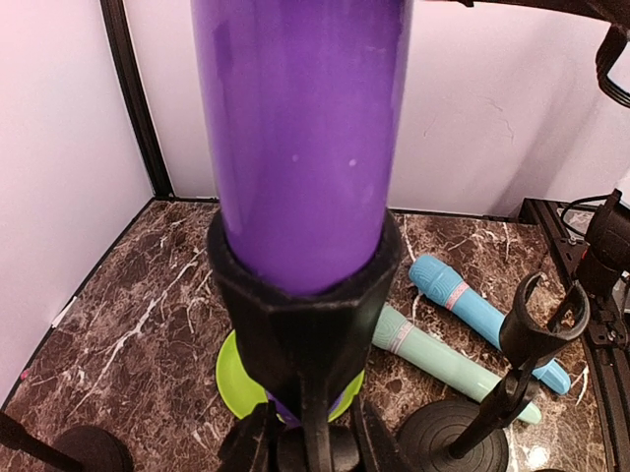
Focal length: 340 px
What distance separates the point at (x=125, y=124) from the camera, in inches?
21.7
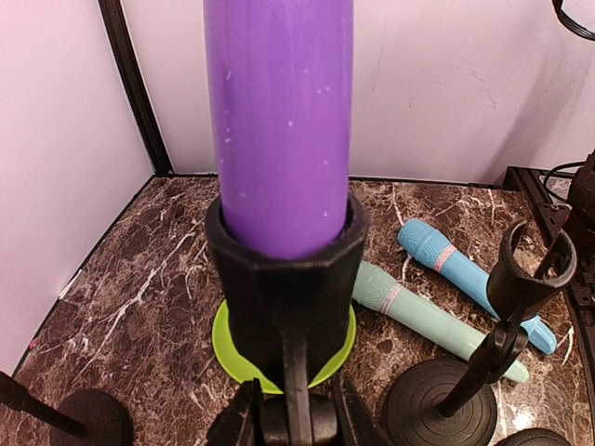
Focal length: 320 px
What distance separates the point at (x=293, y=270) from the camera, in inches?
2.6
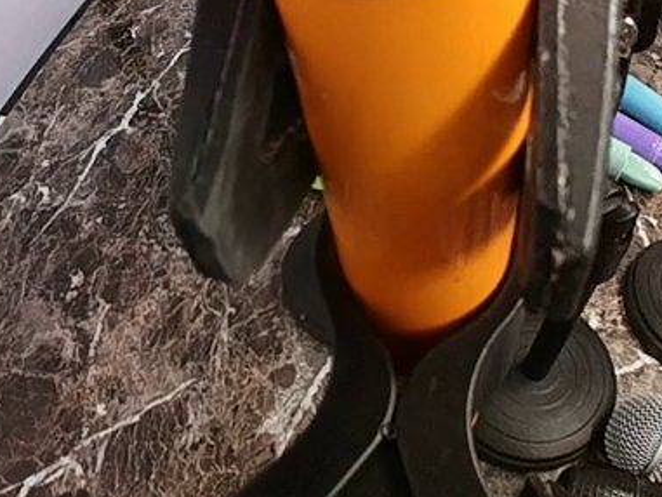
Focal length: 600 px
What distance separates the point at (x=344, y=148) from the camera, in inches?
3.0
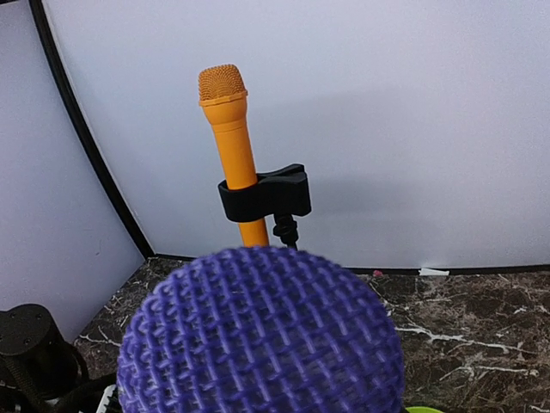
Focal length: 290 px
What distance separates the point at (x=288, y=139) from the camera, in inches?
20.4
